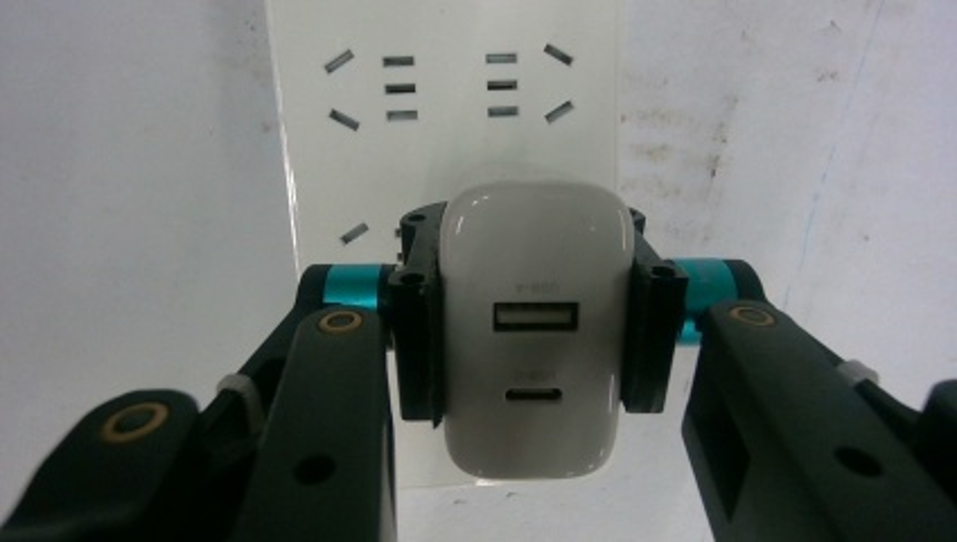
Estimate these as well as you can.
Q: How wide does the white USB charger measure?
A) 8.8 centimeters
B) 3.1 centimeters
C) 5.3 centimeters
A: B) 3.1 centimeters
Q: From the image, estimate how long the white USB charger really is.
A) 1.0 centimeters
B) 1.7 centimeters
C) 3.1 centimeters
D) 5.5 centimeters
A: D) 5.5 centimeters
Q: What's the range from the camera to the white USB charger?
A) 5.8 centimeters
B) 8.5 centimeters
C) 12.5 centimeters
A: B) 8.5 centimeters
